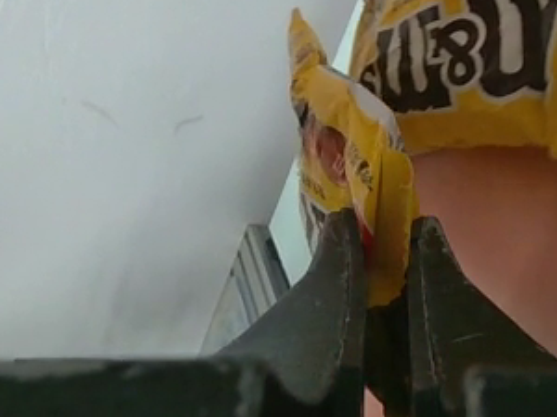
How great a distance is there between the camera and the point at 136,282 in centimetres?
95.8

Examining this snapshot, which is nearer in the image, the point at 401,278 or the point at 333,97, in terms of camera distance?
the point at 401,278

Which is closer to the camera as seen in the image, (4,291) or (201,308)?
(4,291)

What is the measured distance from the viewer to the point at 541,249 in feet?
0.542

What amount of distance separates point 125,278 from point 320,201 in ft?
2.674

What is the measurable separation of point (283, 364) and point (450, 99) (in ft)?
0.351

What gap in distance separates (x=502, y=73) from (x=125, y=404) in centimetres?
13.2

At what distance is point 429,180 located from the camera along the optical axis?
0.216 meters

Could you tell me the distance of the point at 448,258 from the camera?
113 mm

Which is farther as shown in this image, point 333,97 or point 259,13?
point 259,13

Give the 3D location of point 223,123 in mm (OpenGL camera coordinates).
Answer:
(-61, 99, -853)

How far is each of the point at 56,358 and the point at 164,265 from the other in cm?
18.8

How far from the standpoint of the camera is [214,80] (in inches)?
32.37

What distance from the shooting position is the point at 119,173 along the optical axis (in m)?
0.866

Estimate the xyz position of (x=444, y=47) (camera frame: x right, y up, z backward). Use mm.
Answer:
(39, 38, -165)

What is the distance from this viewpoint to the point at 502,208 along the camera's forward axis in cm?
18.1

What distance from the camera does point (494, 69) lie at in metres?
0.152

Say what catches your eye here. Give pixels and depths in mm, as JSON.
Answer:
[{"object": "flat yellow packet", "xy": [492, 37], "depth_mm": 151}, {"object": "pinched yellow packet", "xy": [344, 149], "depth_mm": 150}]
